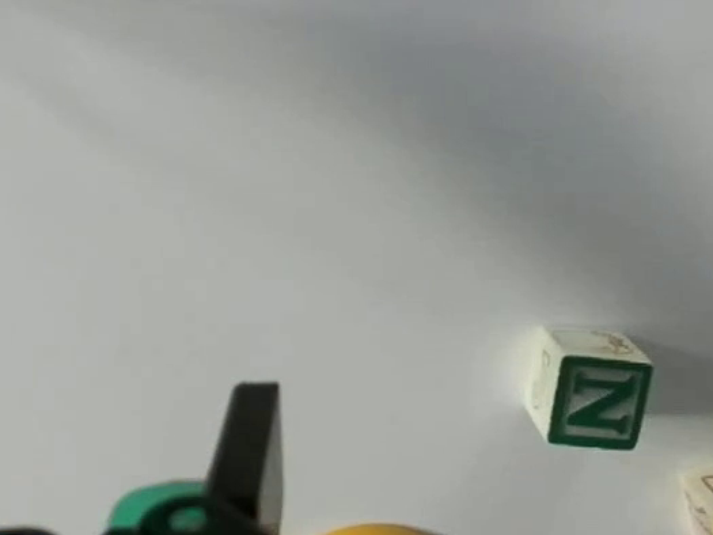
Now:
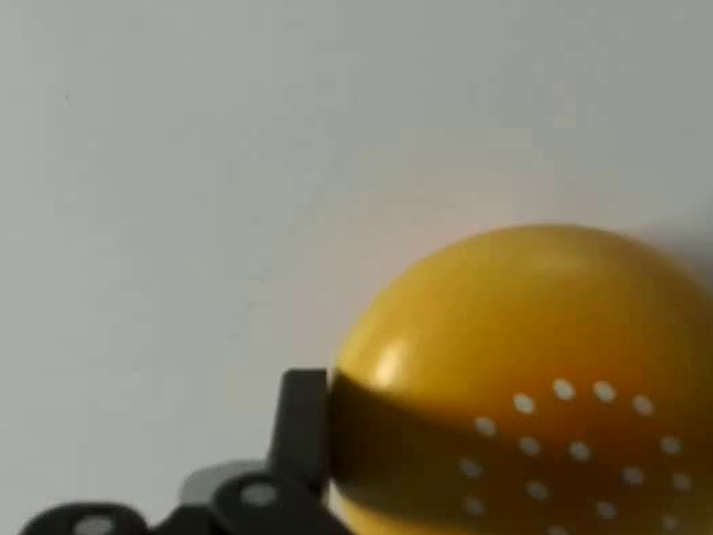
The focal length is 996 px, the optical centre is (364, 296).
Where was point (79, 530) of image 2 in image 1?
on the gripper
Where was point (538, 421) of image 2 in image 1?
out of view
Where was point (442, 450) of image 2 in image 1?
out of view
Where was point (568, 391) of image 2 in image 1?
out of view
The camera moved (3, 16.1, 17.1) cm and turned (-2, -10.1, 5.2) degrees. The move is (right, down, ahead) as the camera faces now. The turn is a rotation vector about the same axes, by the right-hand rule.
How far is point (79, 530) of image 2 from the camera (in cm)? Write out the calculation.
Same point in image 1: it moves with the camera, so can't triangulate
Depth by eye ≈ 11.1 cm
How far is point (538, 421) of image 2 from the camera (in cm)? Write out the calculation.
Same point in image 1: out of view, so can't triangulate
Depth by eye ≈ 15.1 cm
